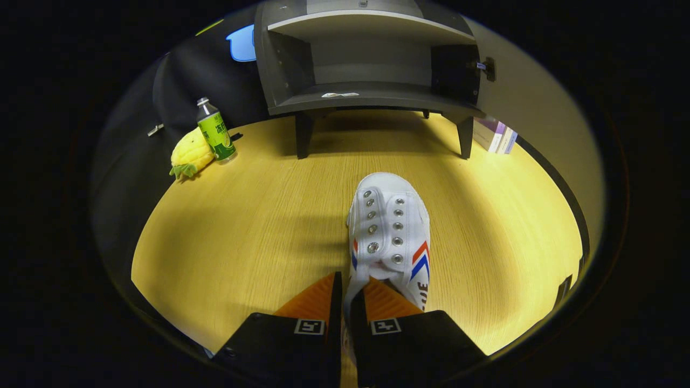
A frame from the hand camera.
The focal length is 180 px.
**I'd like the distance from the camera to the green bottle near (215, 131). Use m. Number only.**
0.278

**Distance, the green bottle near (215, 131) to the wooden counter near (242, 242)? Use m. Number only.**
0.297

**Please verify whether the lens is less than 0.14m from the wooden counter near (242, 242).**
No

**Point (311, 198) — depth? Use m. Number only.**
0.250

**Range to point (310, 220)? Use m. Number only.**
0.225

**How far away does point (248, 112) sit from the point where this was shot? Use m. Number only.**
0.507

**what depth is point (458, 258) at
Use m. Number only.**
0.172

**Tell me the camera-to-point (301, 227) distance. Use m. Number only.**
0.219

